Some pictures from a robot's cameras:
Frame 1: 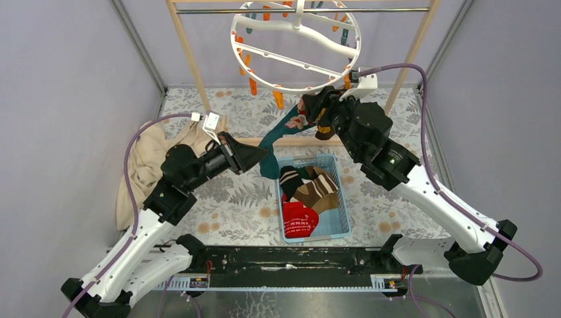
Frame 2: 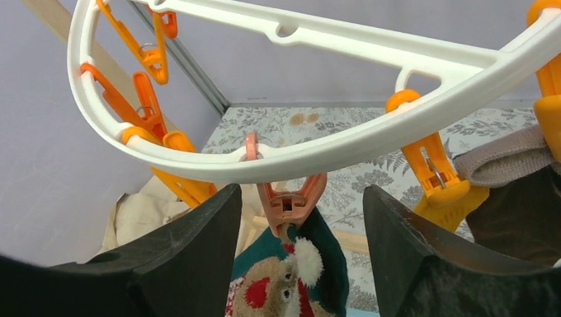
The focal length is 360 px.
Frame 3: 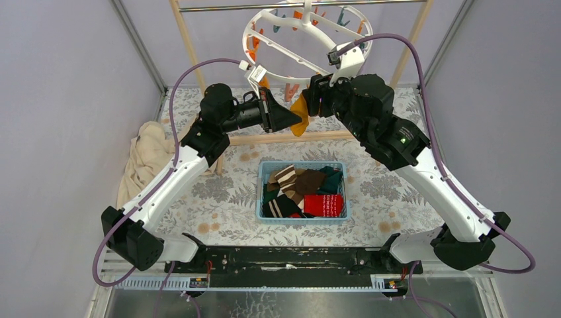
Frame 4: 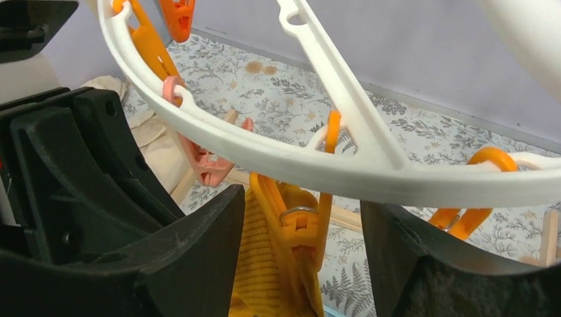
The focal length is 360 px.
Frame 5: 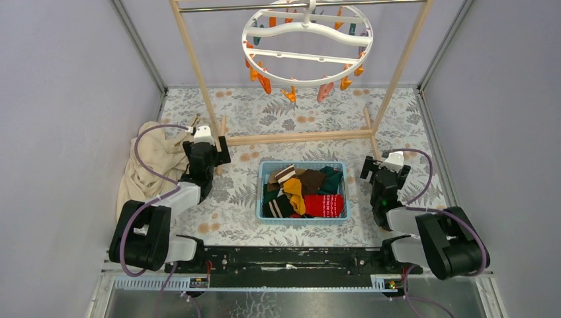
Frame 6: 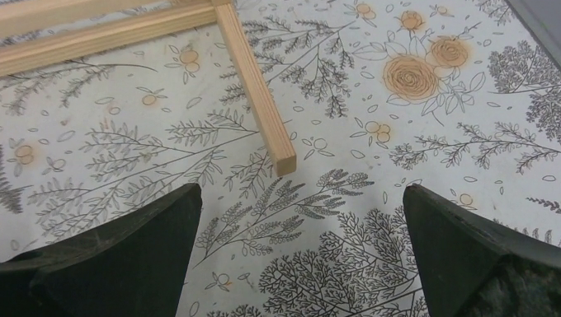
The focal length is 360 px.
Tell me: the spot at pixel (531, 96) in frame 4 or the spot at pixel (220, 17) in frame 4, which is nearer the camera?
The nearer one is the spot at pixel (531, 96) in frame 4.
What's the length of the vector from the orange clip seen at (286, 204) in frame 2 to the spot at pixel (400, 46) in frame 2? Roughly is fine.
Just about 0.08 m.
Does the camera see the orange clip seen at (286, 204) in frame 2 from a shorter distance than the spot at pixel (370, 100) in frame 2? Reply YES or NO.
YES
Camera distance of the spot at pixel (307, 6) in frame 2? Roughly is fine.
0.63 m, roughly.
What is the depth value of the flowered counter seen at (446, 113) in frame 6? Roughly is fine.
0.23 m or so.
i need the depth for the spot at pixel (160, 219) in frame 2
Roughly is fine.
Depth: 0.73 m.
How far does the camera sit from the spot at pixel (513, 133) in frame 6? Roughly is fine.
0.23 m or so.
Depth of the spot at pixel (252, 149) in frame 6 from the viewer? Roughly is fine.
That's 0.22 m.
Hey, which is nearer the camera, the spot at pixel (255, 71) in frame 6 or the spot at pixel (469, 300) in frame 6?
The spot at pixel (469, 300) in frame 6 is closest.
